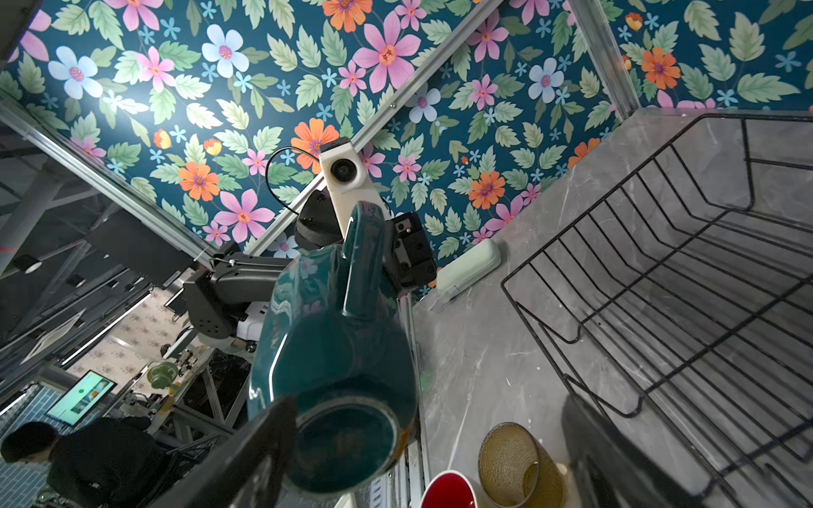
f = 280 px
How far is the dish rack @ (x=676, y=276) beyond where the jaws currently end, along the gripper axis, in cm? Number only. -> 25.5
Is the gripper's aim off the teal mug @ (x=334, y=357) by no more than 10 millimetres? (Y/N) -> N
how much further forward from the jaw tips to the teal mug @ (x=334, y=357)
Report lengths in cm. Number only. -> 1.8
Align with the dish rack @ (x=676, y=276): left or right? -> right
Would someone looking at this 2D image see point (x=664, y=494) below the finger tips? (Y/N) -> Y
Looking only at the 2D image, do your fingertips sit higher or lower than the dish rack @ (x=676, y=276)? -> lower
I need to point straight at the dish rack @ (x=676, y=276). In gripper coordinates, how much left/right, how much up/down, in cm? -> 33.4 right and 11.7 down
